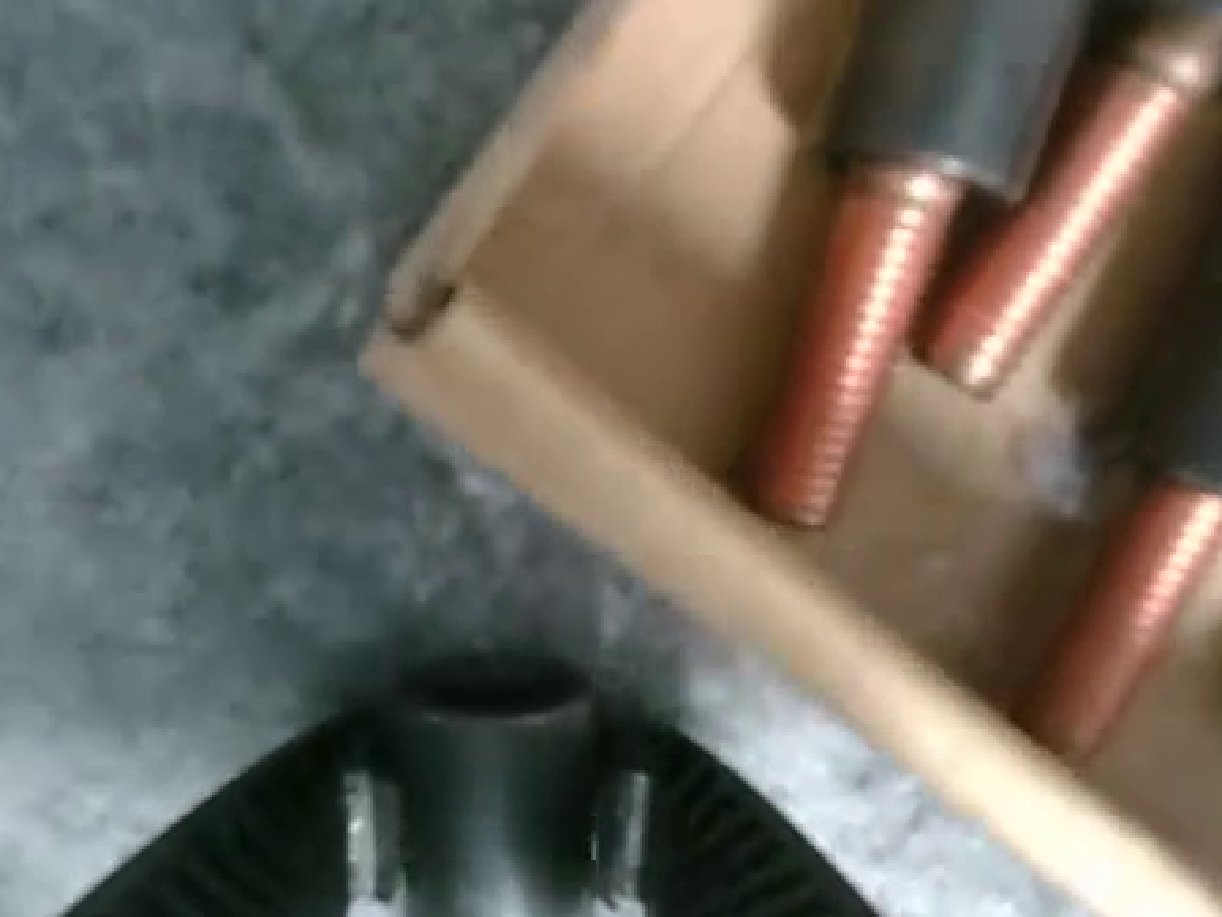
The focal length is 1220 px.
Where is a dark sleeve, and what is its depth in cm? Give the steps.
Position in the image: (493, 907)
Endpoints: (400, 873), (593, 863)
Apparent size = √((593 - 400)² + (873 - 863)²) = 193 px
True size ≈ 1.6 cm
Depth = focal length · true size / apparent size = 1220 · 1.6 / 193 = 10.1 cm
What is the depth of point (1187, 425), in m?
0.10
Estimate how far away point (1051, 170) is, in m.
0.09
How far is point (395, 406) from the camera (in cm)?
10.1
